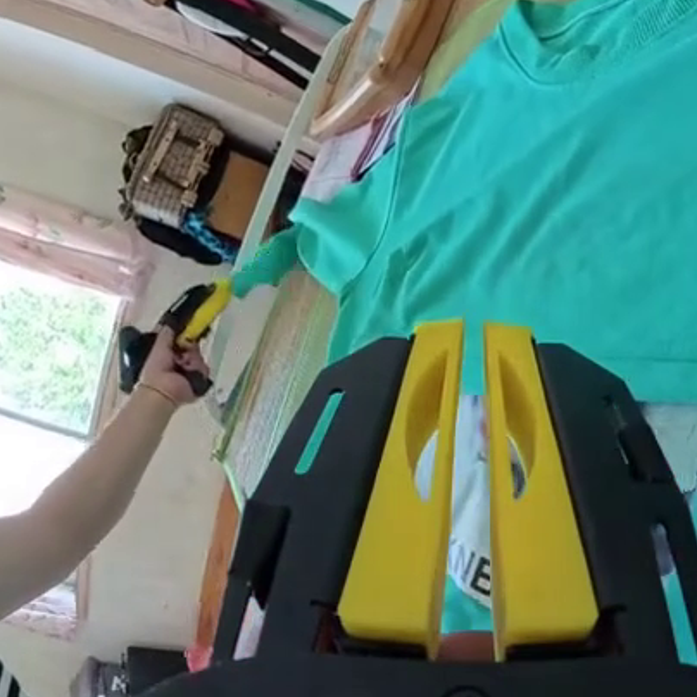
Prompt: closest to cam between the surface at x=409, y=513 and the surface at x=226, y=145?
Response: The surface at x=409, y=513 is closer.

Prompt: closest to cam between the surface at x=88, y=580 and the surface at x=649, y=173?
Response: The surface at x=649, y=173 is closer.

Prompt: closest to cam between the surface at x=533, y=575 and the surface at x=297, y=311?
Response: The surface at x=533, y=575 is closer.

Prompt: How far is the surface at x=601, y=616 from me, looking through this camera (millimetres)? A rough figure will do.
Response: I'd estimate 55 mm.

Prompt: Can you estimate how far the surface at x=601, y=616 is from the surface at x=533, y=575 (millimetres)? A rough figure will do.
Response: That's roughly 12 mm.

